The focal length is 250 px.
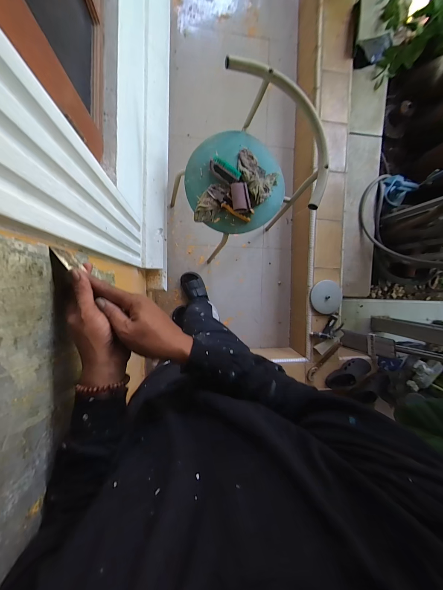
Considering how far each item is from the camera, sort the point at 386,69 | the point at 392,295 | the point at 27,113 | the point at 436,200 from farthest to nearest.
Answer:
the point at 392,295 → the point at 386,69 → the point at 436,200 → the point at 27,113

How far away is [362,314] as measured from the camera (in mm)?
1429

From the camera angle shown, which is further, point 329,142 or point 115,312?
point 329,142

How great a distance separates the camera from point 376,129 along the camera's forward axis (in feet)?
4.28

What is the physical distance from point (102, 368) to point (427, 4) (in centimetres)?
207.4

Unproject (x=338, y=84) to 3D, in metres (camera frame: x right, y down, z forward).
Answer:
(0.569, -1.029, 1.199)

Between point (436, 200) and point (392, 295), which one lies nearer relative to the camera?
point (436, 200)

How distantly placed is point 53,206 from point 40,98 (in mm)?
117

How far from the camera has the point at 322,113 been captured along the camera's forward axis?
120.0 cm

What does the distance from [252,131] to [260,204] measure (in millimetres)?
691

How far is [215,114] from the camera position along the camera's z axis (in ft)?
4.28

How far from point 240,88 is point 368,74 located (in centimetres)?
65.1

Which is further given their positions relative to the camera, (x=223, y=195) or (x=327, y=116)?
(x=327, y=116)

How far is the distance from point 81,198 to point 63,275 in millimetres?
136

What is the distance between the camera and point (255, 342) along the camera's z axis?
1.42 m

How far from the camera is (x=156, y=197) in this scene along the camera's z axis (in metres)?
0.95

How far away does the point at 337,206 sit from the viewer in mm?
1254

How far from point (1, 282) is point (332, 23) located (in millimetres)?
1715

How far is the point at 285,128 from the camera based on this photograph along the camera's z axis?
52.39 inches

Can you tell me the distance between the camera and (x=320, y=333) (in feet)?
3.96

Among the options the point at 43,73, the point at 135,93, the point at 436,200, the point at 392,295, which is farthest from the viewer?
the point at 392,295

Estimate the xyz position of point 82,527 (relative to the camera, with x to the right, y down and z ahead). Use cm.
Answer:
(-12.8, 21.5, 22.7)

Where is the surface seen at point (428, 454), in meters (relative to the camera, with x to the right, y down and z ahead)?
(0.183, 0.141, 0.217)
